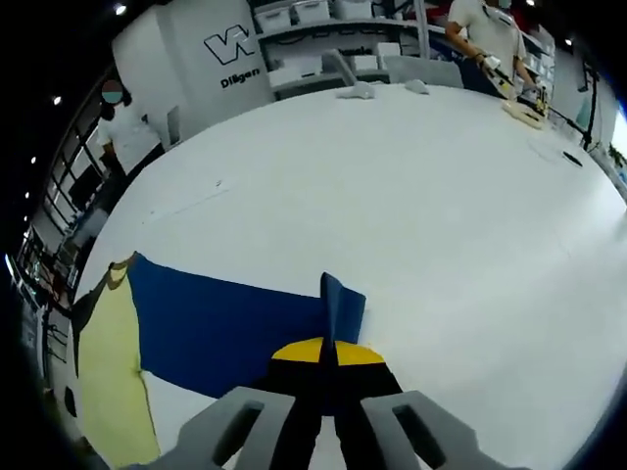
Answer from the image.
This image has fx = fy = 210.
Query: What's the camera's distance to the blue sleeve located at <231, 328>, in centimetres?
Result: 16.2
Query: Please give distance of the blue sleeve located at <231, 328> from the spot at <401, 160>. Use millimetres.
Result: 303
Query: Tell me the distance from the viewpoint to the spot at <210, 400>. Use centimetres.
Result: 12.4
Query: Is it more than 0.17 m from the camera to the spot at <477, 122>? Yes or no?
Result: yes
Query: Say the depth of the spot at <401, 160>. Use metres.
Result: 0.273
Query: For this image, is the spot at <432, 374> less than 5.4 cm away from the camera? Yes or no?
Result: no
